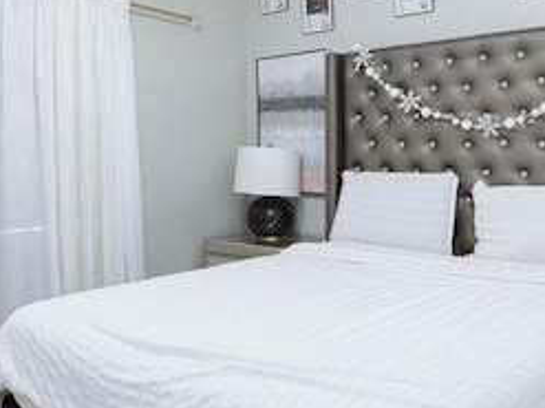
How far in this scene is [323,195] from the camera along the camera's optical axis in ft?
11.6

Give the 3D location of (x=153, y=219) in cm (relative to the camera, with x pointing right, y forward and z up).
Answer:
(-64, 337, -7)

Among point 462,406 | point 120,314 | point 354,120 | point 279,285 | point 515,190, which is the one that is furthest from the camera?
point 354,120

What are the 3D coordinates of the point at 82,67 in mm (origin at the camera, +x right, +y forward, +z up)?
(-896, 2873, 647)

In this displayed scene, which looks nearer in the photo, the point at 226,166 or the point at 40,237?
the point at 40,237

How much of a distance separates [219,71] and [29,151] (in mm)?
1315

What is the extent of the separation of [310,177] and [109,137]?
1.16 metres

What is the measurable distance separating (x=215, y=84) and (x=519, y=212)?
6.07 ft

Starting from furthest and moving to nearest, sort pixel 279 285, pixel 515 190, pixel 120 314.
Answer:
pixel 515 190
pixel 279 285
pixel 120 314

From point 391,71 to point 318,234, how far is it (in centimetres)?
102

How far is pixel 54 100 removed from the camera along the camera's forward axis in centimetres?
278

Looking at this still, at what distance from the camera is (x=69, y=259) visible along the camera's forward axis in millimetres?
2869

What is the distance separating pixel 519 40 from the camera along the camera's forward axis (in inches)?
106

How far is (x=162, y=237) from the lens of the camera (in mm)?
3416

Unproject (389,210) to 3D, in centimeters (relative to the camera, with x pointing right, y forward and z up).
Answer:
(50, 285, -2)

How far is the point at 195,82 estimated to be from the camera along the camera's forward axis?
11.6ft

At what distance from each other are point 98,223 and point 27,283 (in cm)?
43

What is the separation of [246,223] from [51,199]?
138 centimetres

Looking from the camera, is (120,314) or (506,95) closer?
(120,314)

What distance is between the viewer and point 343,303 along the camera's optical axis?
1.94m

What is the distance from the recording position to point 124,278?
3085 mm

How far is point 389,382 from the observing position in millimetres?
1267

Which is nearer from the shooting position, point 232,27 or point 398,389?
point 398,389
